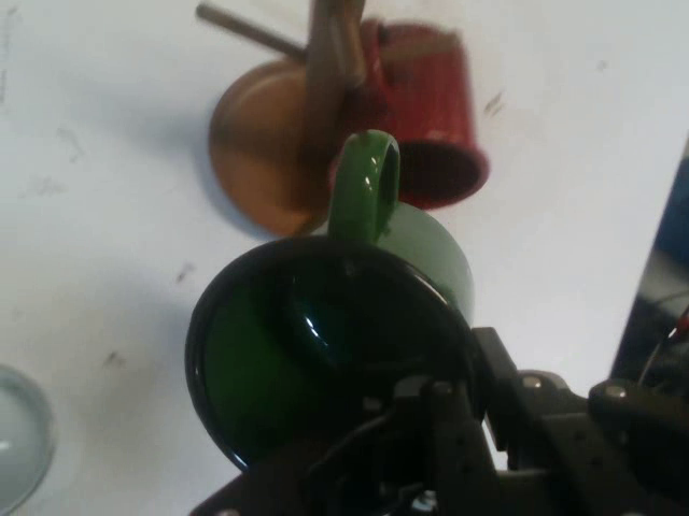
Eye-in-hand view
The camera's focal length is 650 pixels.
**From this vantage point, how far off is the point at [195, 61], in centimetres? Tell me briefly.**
Along the camera's viewing axis, the point at [195, 61] is 46.9 centimetres out.

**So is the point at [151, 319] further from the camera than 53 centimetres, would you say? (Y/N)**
N

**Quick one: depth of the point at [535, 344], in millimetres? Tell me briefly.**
In camera coordinates, the point at [535, 344] has a depth of 447 millimetres.

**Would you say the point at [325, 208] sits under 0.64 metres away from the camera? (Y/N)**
Y

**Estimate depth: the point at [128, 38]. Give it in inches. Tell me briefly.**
The distance between the lens and the point at [128, 38] is 18.4 inches.

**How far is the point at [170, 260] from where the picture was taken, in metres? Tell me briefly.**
The point at [170, 260] appears at a camera distance of 0.433 metres.

